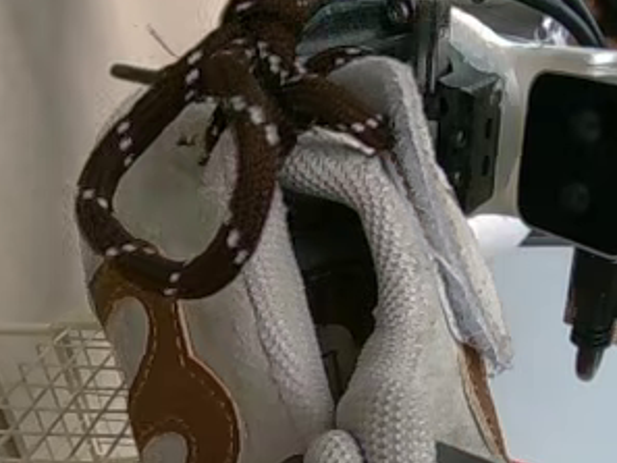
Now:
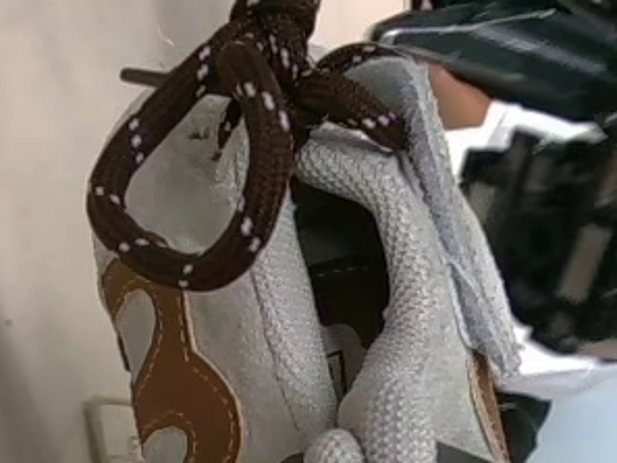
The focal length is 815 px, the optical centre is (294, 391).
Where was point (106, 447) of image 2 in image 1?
out of view
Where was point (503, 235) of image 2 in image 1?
hidden
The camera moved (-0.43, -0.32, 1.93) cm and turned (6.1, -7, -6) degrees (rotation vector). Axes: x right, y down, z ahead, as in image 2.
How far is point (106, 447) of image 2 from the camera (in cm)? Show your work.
In image 1: out of view, so can't triangulate
Depth by eye ≈ 30.6 cm
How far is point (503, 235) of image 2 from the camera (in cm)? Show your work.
In image 1: hidden, so can't triangulate
Depth by eye ≈ 22.0 cm
